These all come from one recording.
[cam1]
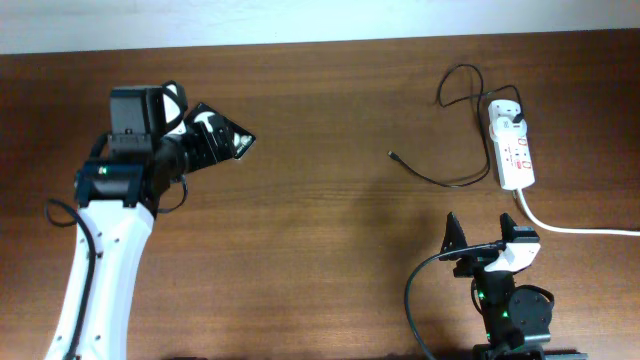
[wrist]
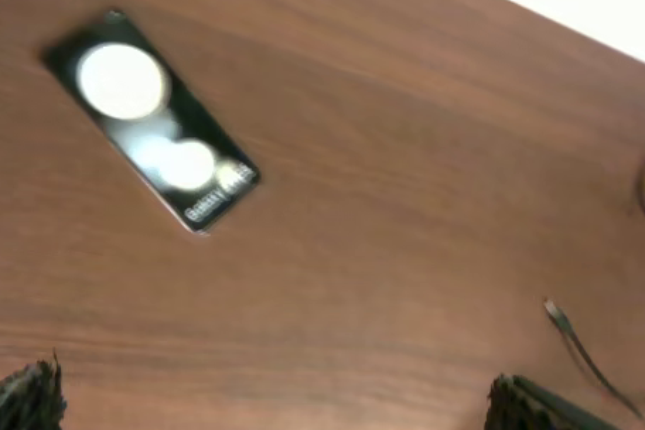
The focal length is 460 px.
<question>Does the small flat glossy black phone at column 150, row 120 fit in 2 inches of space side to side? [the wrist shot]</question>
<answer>No.</answer>
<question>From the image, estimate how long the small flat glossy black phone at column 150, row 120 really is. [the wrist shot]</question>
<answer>6.7 inches.</answer>
